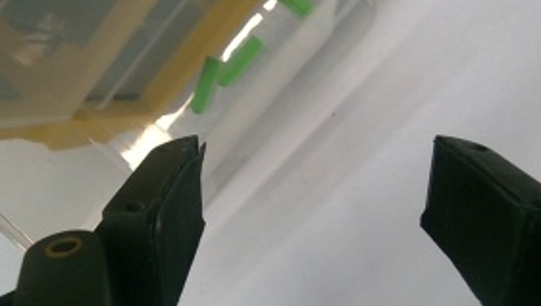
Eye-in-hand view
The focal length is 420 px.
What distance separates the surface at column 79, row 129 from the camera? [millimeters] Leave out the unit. 218
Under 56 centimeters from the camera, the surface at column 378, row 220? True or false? True.
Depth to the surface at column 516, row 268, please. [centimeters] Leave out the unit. 7.3
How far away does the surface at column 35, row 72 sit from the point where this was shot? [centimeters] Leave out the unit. 15.4
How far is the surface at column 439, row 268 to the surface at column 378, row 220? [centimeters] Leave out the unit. 5.6
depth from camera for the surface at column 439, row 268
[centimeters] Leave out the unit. 29.7
